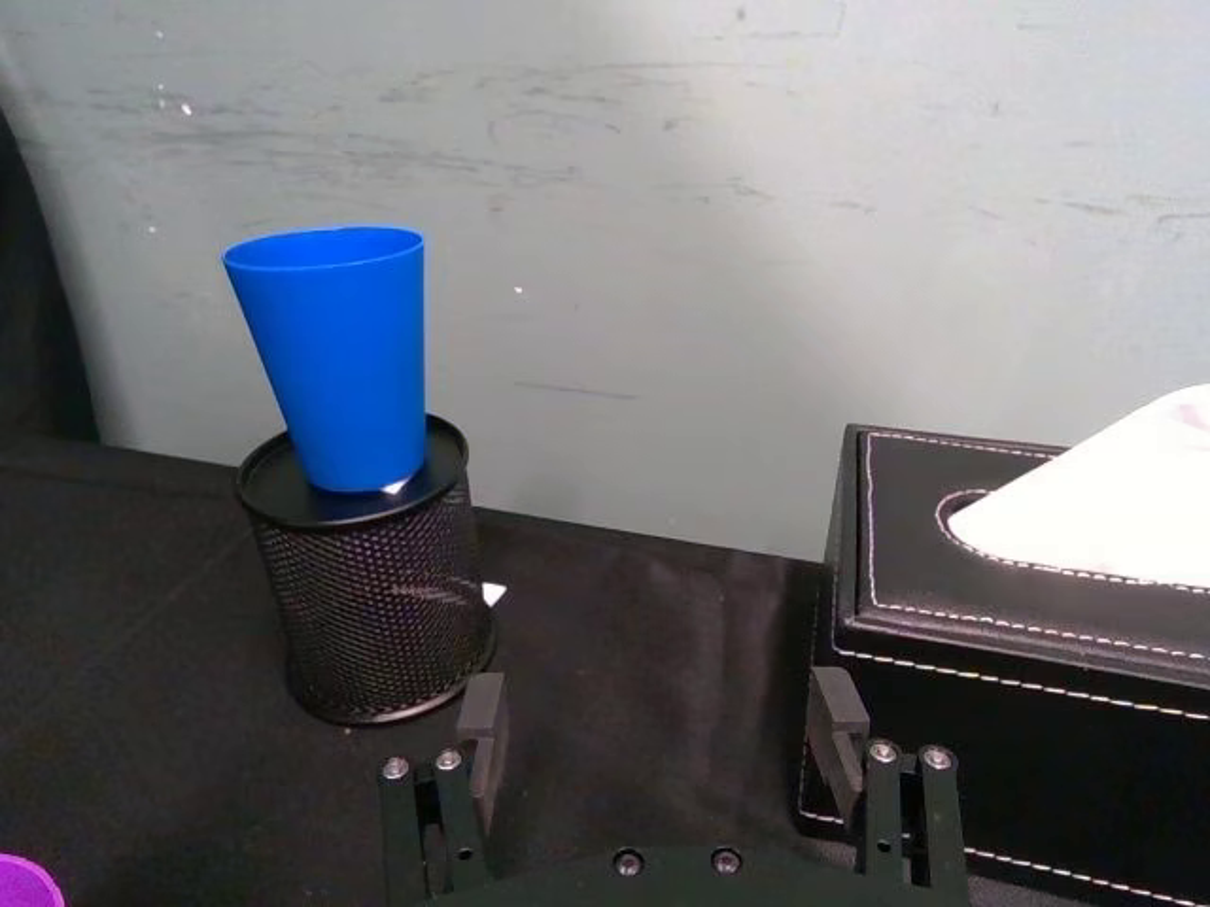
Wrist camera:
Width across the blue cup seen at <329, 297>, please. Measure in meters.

around 0.050 m

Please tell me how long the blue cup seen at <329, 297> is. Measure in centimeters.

around 9.3 cm

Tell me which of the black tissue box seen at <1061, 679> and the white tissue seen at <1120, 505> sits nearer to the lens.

the black tissue box

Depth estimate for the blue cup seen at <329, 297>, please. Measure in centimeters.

around 21.9 cm

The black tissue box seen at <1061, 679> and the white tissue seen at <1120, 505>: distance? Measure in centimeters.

around 6.6 cm

